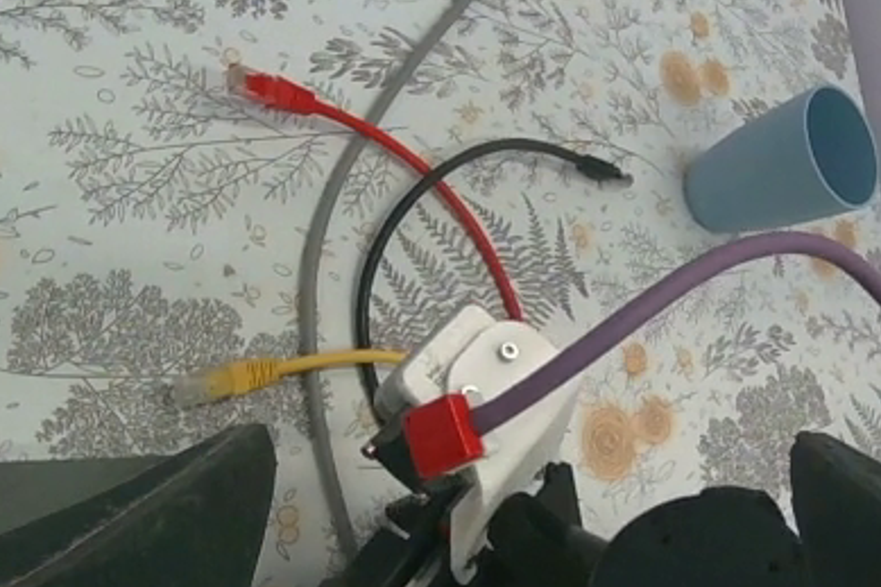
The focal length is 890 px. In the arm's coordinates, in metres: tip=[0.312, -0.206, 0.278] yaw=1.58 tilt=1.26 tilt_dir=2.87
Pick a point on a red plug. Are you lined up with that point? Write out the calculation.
Red plug: at (261, 87)
Spot straight below the gripper: (97, 531)
Offset right in the picture ~ 0.037 m
Offset up in the picture ~ 0.199 m
Picture right, in the arm's axes = (cos(yaw), sin(yaw)) = (cos(1.58), sin(1.58)) = (-0.009, 1.000)
Picture up, in the arm's axes = (-sin(yaw), cos(yaw)) = (-1.000, -0.009)
Move = offset right * picture right + offset up * picture up = 0.037 * (-0.009, 1.000) + 0.199 * (-1.000, -0.009) = (-0.199, 0.035) m
Target = tip + move = (0.312, -0.206) + (-0.199, 0.035) = (0.113, -0.171) m
Length of the move = sqrt((-0.199)**2 + 0.035**2) = 0.202 m
Lined up (within 0.02 m)? 0.202 >= 0.02, so no
